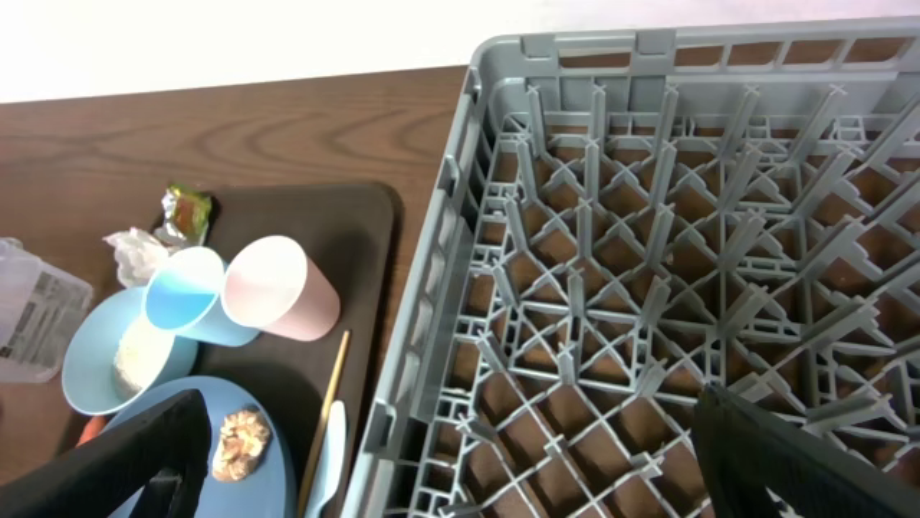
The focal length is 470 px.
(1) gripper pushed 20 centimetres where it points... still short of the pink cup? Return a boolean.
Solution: true
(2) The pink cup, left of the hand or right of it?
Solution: left
